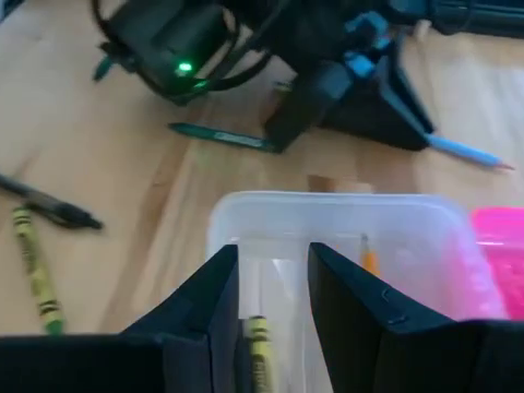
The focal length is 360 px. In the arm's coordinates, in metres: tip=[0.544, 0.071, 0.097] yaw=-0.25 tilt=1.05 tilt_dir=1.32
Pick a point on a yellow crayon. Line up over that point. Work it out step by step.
Yellow crayon: at (257, 344)
Where the gripper would land: (258, 343)
Error right in the image ≈ 0.000 m
Error up in the image ≈ 0.000 m
Image right, in the arm's axes = (cos(yaw), sin(yaw)) = (cos(-0.25), sin(-0.25)) = (0.969, -0.247)
Image up, in the arm's axes = (-sin(yaw), cos(yaw)) = (0.247, 0.969)
Move = error right · image right + error up · image up = 0.000 · (0.969, -0.247) + 0.000 · (0.247, 0.969) = (0.000, 0.000) m
Target = tip + move = (0.544, 0.071) + (0.000, 0.000) = (0.544, 0.071) m
Length of the move = √(0.000² + 0.000²) = 0.000 m
Lined up before the move (within 0.02 m)? 0.000 < 0.02, so yes
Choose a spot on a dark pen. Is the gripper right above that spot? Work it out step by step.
Dark pen: at (20, 191)
Where the gripper would land: (258, 343)
Error right in the image ≈ -0.146 m
Error up in the image ≈ 0.090 m
Image right, in the arm's axes = (cos(yaw), sin(yaw)) = (cos(-0.25), sin(-0.25)) = (0.969, -0.247)
Image up, in the arm's axes = (-sin(yaw), cos(yaw)) = (0.247, 0.969)
Move = error right · image right + error up · image up = -0.146 · (0.969, -0.247) + 0.090 · (0.247, 0.969) = (-0.119, 0.123) m
Target = tip + move = (0.544, 0.071) + (-0.119, 0.123) = (0.425, 0.194) m
Length of the move = √((-0.119)² + 0.123²) = 0.171 m
Lined up (within 0.02 m)? 0.171 ≥ 0.02, so no
